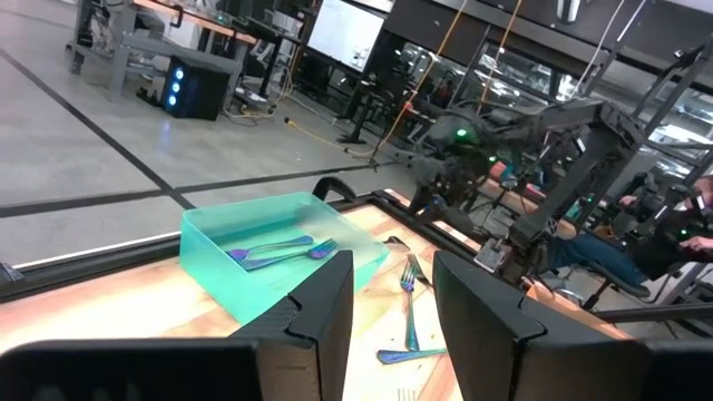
in the frame, does the fork handle located at (412, 340) sit left or right of the teal tray located at (246, 224)?

Right.

The teal tray located at (246, 224) stays where it is. Does the fork handle located at (412, 340) need to move up or down in the image to get there?

Up.

would the gripper's fingertips end up short of the teal tray located at (246, 224) after going 600 mm forward? Write 1 for yes and 0 for no.

0

